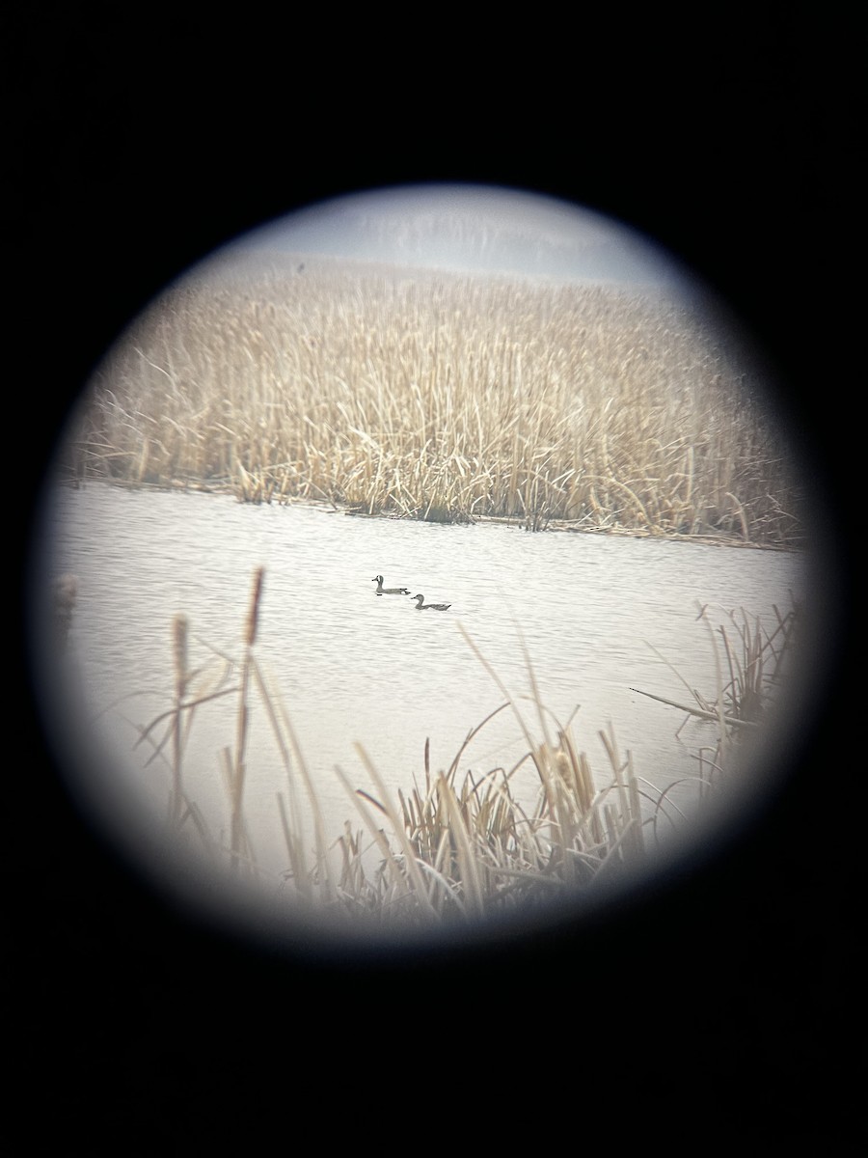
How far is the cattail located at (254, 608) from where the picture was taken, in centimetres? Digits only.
279.7
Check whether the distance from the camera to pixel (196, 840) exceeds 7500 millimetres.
No.
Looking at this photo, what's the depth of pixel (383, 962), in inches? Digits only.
127.8
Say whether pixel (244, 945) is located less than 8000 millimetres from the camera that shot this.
Yes.
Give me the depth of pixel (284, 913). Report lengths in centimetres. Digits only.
330.4
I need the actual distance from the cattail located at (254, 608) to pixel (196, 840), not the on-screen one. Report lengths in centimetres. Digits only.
77.6
